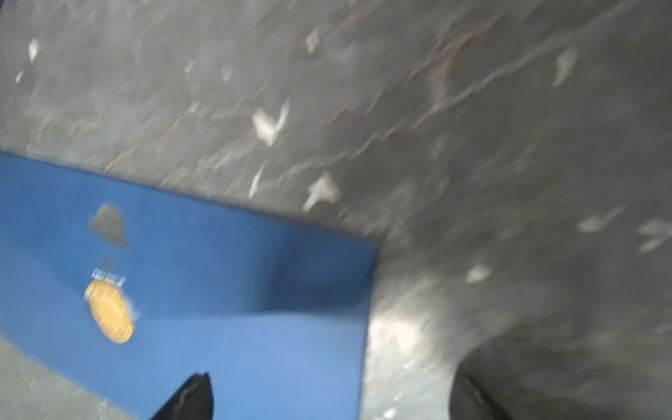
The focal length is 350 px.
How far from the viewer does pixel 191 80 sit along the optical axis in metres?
0.107

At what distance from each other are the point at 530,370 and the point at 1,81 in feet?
0.719

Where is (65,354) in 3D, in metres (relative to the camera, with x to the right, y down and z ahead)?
(-0.139, 0.069, 0.183)

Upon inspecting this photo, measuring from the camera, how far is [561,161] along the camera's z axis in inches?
2.90

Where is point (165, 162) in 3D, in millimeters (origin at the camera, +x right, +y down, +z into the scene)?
(-59, -16, 120)

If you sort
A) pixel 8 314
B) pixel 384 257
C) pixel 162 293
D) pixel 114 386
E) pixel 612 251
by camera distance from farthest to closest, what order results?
1. pixel 8 314
2. pixel 114 386
3. pixel 162 293
4. pixel 384 257
5. pixel 612 251

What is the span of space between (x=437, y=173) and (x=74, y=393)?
0.714ft

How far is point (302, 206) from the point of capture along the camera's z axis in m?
0.102

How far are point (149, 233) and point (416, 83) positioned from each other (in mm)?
110

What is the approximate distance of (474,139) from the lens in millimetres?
79

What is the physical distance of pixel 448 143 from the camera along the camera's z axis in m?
0.082

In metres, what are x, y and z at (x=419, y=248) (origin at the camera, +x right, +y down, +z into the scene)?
(0.022, 0.009, 0.091)

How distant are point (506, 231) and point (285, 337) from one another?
0.248ft

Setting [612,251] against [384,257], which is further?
[384,257]

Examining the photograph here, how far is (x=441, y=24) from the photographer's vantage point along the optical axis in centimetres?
7.6

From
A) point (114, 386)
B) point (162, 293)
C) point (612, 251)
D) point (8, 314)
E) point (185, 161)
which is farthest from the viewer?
point (8, 314)

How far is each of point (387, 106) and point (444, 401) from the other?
77 mm

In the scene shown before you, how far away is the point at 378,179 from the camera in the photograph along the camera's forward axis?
9.1 centimetres

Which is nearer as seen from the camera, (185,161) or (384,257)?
(384,257)

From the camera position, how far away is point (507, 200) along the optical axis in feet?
0.262

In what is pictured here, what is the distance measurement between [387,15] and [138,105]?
0.090 m

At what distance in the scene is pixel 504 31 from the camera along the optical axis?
71mm
